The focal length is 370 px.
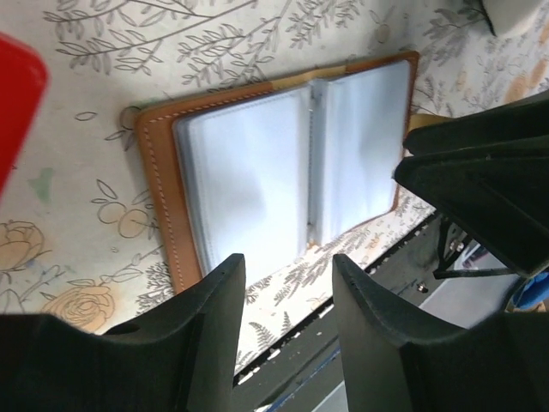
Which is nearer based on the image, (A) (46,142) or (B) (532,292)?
(A) (46,142)

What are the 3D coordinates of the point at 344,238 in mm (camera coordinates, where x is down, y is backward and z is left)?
(22, -249, -48)

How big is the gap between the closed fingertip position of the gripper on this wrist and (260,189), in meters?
0.038

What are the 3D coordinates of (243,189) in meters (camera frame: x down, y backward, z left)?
(-0.007, -0.165, 0.014)

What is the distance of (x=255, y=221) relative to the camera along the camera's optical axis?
177 mm

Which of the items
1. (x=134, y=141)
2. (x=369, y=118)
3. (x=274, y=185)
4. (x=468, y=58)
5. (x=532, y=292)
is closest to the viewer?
(x=134, y=141)

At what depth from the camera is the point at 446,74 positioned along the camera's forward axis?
0.237 meters

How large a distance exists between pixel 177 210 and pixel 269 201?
44 mm

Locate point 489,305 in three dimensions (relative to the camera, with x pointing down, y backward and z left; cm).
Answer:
(17.6, -62.4, -38.0)

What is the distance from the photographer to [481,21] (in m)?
0.236

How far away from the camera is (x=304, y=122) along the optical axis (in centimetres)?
16.9

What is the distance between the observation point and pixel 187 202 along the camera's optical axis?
0.155 metres

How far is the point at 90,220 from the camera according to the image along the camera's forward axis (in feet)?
0.452

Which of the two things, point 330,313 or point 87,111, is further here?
point 330,313

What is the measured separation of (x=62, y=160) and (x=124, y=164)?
0.78 inches

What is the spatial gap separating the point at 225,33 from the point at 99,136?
0.192 ft

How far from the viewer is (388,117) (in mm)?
204

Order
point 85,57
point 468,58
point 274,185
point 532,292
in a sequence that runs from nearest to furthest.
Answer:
point 85,57
point 274,185
point 468,58
point 532,292

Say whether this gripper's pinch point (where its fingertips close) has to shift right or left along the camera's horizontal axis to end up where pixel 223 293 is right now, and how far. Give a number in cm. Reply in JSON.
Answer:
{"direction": "left", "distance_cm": 2.0}

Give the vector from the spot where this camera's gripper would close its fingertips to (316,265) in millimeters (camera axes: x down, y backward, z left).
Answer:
(19, -92, -21)

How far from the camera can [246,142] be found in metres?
0.155

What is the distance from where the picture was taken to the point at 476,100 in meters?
0.278

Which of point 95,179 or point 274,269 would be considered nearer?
point 95,179

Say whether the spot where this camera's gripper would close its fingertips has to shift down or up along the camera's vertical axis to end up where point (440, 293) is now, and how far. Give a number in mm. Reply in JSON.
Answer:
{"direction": "down", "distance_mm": 82}

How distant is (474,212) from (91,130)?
16.9 cm

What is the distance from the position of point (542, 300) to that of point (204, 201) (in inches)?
32.91

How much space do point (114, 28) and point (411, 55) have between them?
0.155 m
